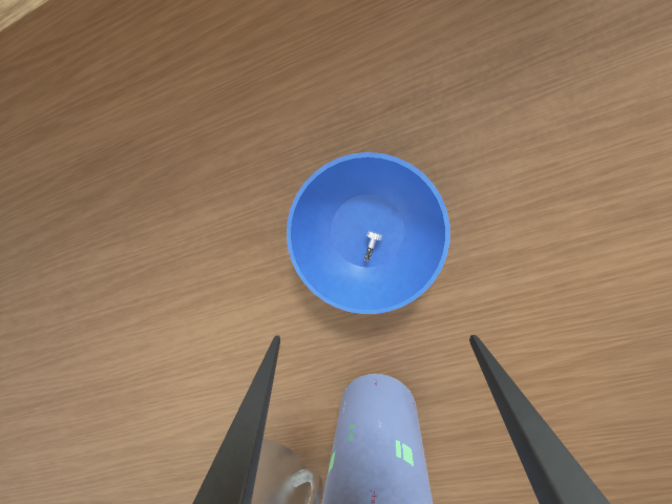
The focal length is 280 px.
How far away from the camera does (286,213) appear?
0.773ft

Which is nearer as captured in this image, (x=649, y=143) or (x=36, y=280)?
(x=649, y=143)

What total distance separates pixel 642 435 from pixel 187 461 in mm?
420

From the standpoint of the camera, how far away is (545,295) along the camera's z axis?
0.217 meters

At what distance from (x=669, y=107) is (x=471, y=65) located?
128mm

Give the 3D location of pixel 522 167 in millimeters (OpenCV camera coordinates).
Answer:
(134, -61, 203)

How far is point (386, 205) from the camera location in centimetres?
21.8

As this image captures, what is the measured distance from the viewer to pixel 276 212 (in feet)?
0.777

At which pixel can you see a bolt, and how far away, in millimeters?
(372, 243), 217 millimeters

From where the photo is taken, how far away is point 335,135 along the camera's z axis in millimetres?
218

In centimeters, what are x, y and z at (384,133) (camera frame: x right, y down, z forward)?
(3.7, -8.9, 21.2)

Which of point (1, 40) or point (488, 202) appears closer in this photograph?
point (488, 202)

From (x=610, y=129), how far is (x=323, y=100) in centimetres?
19.8

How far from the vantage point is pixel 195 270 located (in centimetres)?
25.9

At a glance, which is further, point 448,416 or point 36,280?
point 36,280

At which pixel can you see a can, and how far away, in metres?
[377,446], 0.174 metres

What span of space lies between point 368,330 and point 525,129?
0.628 ft

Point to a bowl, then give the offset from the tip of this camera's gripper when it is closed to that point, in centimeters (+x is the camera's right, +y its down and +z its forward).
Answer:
(344, 226), offset (-1.2, -6.2, 8.9)

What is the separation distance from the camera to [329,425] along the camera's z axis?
0.269m

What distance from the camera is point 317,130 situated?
0.720 ft
